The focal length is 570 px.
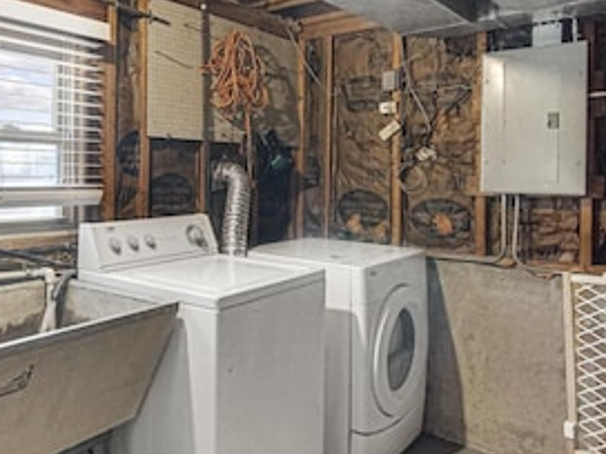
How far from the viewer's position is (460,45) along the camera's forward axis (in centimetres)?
321

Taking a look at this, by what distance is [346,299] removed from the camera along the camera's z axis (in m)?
2.64

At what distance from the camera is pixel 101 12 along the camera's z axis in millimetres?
2393

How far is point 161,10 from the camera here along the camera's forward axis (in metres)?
2.68

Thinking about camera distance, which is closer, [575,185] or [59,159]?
[59,159]

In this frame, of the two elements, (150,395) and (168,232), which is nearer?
(150,395)

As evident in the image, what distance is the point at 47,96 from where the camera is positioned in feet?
7.24

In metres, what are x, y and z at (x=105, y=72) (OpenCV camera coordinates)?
(-0.91, -0.71, 2.43)

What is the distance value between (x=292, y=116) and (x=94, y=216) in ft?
5.09

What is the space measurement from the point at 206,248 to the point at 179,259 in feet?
0.71

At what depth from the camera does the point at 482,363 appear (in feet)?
10.6

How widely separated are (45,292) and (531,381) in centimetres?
237

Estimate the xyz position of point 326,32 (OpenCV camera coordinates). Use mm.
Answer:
(113, -1196, 3485)

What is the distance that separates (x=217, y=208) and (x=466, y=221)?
4.38 feet

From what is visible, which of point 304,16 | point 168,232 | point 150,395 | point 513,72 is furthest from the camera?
point 304,16

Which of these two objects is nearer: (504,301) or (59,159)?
(59,159)

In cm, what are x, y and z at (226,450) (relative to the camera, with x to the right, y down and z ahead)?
(-28, 74, 195)

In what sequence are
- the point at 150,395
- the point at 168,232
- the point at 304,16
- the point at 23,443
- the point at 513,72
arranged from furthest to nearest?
the point at 304,16, the point at 513,72, the point at 168,232, the point at 150,395, the point at 23,443

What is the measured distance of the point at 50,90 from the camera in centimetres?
221

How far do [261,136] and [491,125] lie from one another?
1192mm

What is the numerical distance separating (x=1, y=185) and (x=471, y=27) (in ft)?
7.55

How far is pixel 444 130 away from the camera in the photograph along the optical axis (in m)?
3.29

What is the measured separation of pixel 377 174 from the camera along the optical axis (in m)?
3.52
